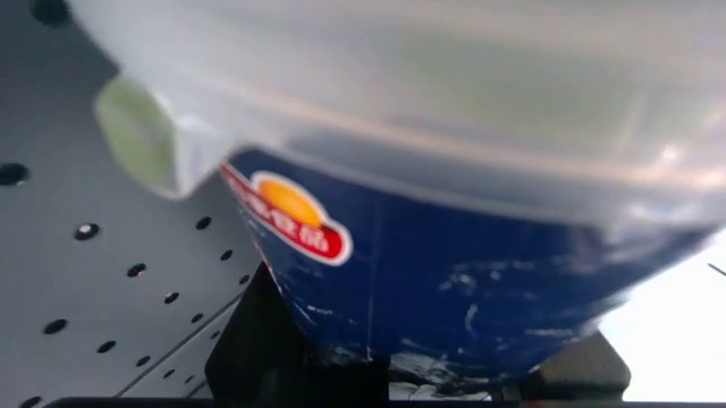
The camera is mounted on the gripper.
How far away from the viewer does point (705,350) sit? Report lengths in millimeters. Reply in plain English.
From the lens, point (705,350) is about 207 mm away.

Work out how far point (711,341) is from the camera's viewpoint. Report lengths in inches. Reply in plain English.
The camera sees point (711,341) at a depth of 8.3 in.

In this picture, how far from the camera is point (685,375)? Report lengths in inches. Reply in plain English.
The camera sees point (685,375) at a depth of 7.8 in.

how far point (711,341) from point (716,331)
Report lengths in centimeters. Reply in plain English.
The Euclidean distance from point (711,341) to point (716,331) measures 0.8 cm.

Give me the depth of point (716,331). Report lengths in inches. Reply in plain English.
Point (716,331) sits 8.4 in from the camera.

